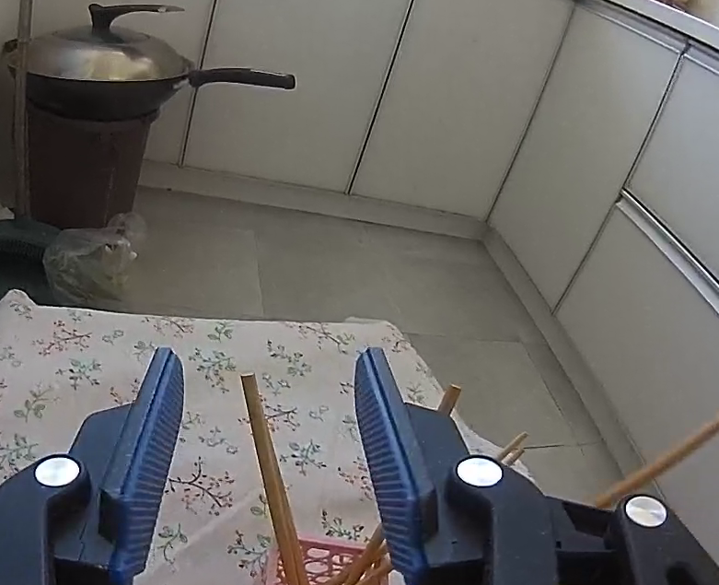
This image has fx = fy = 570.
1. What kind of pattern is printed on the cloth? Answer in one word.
floral
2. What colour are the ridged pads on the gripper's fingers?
dark blue
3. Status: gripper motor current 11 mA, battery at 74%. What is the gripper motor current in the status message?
11 mA
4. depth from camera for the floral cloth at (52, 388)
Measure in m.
0.451
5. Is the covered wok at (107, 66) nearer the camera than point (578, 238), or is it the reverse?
covered wok at (107, 66)
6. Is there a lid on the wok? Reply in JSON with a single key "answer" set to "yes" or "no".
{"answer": "yes"}
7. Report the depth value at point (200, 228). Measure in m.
1.213
